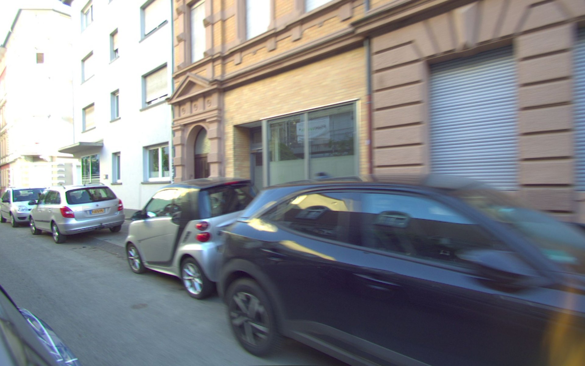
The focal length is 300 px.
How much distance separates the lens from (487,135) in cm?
460

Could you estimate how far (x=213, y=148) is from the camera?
882 cm

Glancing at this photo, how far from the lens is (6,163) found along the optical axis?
3452 cm

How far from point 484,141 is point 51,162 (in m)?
33.5

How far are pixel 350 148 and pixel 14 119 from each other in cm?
3359

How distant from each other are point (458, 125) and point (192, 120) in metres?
7.44

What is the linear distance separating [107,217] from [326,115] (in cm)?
646

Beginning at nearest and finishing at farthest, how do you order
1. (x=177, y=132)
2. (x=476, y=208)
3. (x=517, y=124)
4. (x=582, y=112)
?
(x=476, y=208)
(x=582, y=112)
(x=517, y=124)
(x=177, y=132)

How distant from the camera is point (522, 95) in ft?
14.2

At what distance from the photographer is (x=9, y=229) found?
11.2 meters

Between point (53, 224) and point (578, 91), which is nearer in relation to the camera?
point (578, 91)

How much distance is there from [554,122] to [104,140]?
1693cm

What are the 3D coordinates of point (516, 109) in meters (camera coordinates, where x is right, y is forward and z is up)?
(3.28, 4.37, 1.01)

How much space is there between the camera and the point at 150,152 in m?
12.5

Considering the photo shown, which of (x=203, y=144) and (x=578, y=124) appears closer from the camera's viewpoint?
(x=578, y=124)

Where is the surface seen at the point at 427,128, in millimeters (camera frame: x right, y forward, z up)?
(2253, 4894, 830)

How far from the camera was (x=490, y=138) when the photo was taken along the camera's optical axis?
15.1ft

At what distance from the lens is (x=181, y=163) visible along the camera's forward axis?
990cm

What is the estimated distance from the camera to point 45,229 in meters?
8.65

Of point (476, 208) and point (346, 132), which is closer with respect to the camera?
point (476, 208)

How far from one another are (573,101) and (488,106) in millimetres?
1007

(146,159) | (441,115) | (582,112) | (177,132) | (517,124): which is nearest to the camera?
(582,112)

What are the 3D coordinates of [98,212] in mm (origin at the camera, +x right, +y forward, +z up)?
(-5128, 8245, -804)
